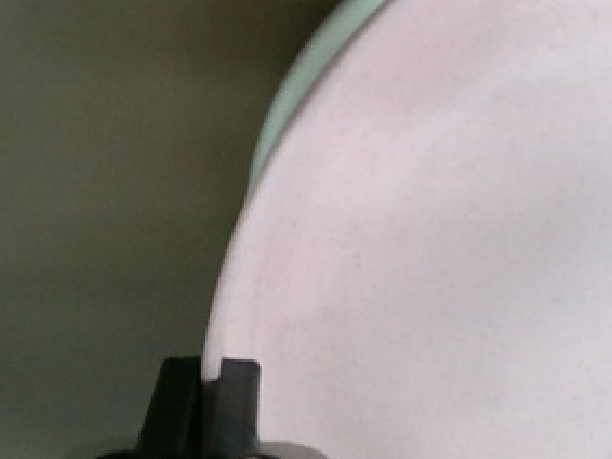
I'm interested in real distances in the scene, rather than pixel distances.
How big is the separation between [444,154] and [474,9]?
0.106 ft

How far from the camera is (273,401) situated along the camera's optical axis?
7.13 inches

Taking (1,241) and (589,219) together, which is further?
(1,241)

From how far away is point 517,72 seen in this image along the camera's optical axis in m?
0.179

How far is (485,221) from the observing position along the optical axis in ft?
0.631

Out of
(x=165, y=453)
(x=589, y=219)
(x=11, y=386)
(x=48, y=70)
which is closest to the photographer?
(x=165, y=453)

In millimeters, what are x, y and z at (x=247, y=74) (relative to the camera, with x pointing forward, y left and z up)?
(277, 20, 52)

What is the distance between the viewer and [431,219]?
18.8 centimetres

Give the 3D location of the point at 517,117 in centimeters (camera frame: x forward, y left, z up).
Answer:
(18.4, -4.6, 2.5)

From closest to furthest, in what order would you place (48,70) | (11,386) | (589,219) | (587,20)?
(587,20), (589,219), (48,70), (11,386)

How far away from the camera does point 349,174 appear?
17.5 cm

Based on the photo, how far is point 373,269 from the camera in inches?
7.34

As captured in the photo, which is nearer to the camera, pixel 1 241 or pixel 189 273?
pixel 1 241

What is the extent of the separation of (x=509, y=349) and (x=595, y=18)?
0.079 m

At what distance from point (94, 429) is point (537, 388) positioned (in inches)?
6.55

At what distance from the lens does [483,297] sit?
0.652ft

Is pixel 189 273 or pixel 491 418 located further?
pixel 189 273

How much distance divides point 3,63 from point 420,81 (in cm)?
14.0

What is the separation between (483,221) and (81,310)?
0.504 ft

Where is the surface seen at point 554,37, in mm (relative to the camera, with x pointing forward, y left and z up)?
(177, -53, 41)

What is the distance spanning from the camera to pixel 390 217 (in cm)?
18.4

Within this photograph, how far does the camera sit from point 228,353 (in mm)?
168

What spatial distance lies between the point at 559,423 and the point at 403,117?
3.58 inches
